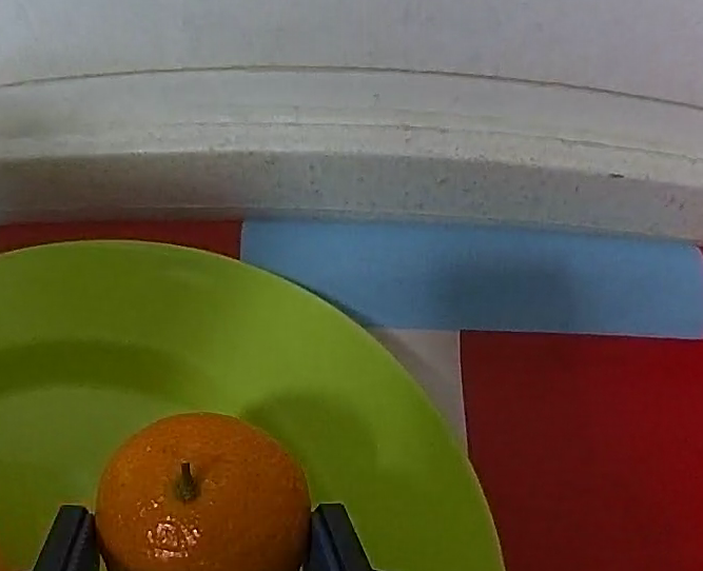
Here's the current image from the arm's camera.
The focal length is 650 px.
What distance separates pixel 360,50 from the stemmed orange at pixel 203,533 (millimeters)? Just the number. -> 134
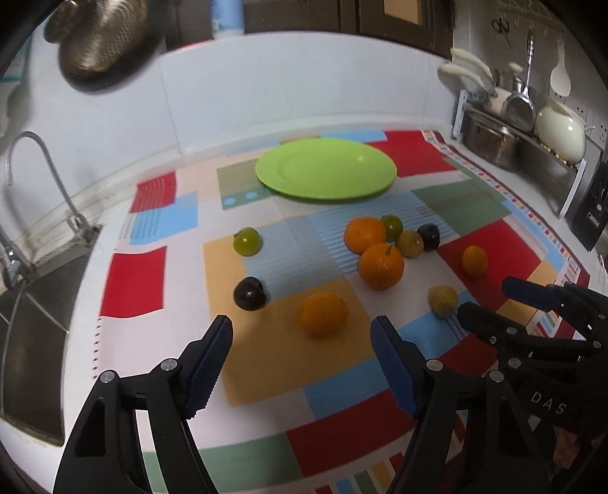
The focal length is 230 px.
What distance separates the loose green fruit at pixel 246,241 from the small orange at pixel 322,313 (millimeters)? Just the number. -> 107
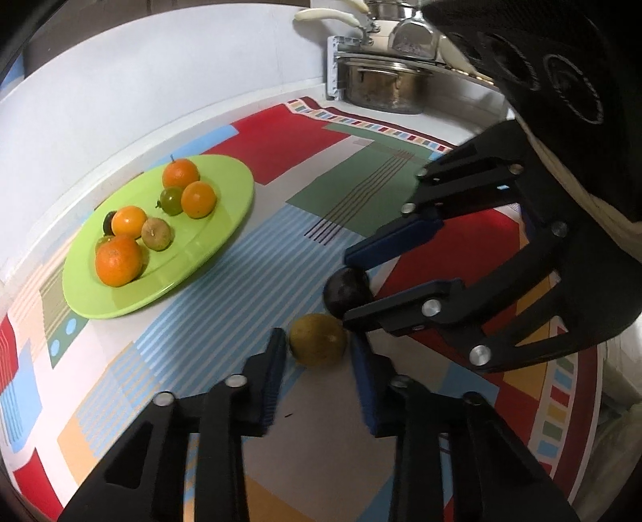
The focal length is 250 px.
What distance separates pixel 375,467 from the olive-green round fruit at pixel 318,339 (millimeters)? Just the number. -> 70
